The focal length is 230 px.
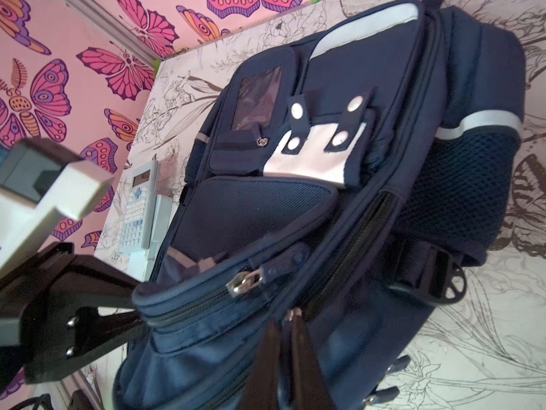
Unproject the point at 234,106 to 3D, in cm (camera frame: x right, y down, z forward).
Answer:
(-5.3, -12.9, 32.2)

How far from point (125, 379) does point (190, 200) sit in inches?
7.93

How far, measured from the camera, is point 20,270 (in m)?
0.16

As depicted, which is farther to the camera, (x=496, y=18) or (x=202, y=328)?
(x=496, y=18)

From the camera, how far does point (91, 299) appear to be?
0.535 ft

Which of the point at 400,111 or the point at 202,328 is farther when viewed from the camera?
the point at 400,111

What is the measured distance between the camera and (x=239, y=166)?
27.1 cm

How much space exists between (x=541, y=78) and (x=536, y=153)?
67 millimetres

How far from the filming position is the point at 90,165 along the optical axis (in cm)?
15.8

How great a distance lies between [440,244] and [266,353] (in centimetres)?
12.3

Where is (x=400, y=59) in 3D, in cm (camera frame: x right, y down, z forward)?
(10.0, -10.7, 17.3)

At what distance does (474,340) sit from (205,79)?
0.57 meters

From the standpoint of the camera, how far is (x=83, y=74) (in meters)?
0.58

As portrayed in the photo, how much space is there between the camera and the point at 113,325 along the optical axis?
0.623ft

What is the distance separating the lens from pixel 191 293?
0.12 metres

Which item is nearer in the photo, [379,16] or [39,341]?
[39,341]

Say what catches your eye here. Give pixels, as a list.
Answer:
- mesh side pocket (458, 185)
- small clear window (257, 99)

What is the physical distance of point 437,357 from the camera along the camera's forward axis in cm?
18.9
